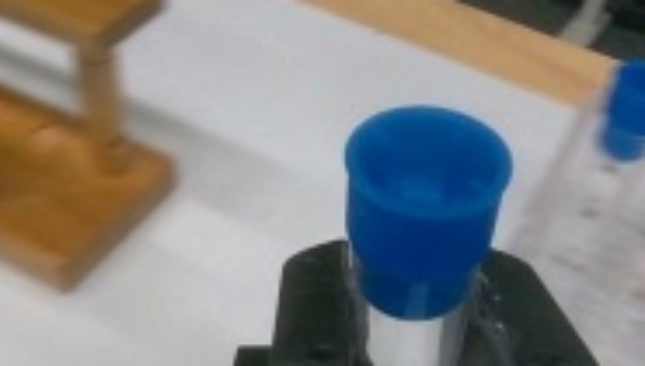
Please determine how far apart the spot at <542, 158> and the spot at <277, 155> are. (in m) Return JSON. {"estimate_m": 0.119}
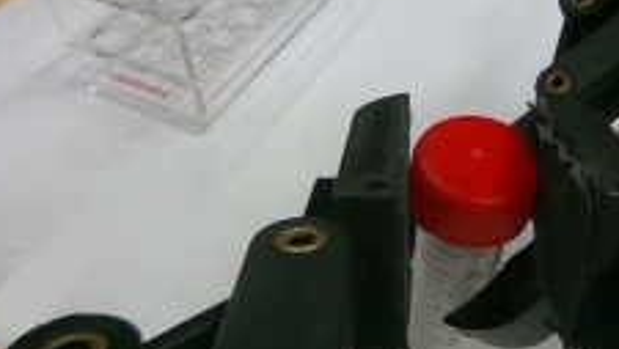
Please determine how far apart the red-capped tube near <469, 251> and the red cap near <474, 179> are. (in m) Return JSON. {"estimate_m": 0.014}
